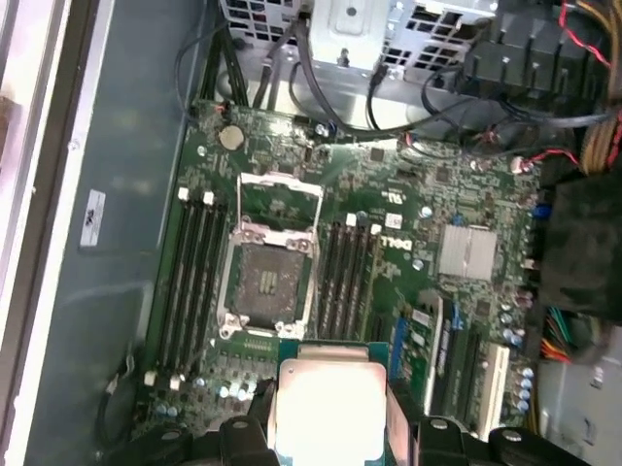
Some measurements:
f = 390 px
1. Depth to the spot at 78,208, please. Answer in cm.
19.4 centimetres
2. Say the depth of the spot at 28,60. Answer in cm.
33.8 centimetres
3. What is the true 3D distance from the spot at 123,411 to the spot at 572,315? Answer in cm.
35.5 centimetres
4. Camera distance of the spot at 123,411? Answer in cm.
29.3 centimetres
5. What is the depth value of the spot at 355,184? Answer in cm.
32.6 centimetres
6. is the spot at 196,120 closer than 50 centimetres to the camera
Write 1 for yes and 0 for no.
1
